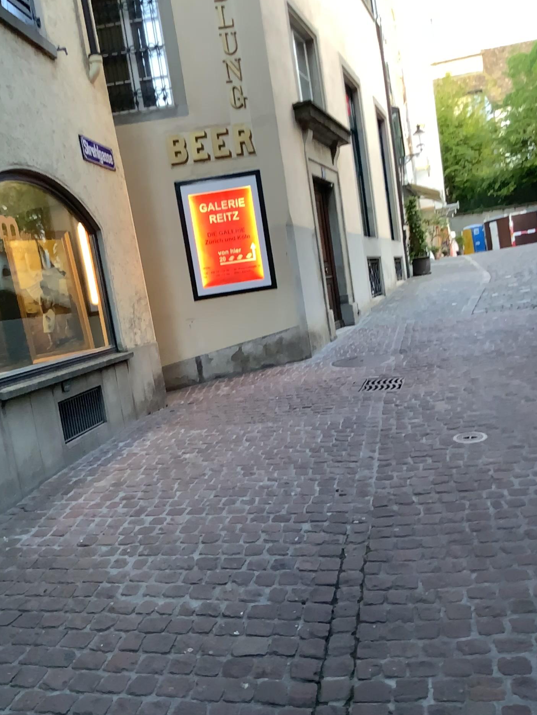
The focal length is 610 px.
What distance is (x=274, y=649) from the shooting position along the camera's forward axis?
2.09 meters

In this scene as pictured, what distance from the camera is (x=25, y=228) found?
4.33 m

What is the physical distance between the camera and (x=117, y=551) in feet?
9.54

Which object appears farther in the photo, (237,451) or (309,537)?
(237,451)

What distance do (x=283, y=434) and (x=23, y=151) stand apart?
9.02 feet

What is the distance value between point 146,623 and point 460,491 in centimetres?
166

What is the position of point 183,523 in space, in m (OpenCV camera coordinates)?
(-0.44, 0.85, 3.15)

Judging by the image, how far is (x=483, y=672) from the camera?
72.6 inches

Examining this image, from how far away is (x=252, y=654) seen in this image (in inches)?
81.5

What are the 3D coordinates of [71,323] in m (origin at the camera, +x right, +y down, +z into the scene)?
(-1.55, -0.27, 4.81)

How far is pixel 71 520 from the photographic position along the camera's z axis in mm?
3329

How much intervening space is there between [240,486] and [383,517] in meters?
0.95

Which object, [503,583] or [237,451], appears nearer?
[503,583]

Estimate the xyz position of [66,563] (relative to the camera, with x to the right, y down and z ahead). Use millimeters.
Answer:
(-938, 955, 2847)

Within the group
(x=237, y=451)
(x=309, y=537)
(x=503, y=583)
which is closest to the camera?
(x=503, y=583)

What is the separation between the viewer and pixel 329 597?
92.5 inches

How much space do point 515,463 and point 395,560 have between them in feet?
3.73

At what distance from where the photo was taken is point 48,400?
13.8 ft

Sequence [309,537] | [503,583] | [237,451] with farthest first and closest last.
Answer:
[237,451] → [309,537] → [503,583]

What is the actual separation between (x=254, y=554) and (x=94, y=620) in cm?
72

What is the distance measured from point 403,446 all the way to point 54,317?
2705mm

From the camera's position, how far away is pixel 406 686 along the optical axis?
6.03 ft
